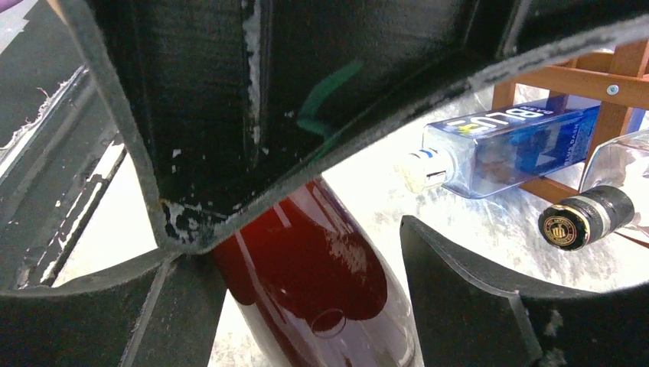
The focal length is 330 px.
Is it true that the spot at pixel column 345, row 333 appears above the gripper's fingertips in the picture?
no
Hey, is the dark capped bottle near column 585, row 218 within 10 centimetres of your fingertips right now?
no
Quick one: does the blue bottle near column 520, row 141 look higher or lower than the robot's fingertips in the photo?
higher
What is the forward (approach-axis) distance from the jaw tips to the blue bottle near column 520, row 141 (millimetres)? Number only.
124
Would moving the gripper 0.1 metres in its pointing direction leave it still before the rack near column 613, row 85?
yes
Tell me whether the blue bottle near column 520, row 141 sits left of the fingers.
no
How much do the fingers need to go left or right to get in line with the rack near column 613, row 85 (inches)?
right by 8.8
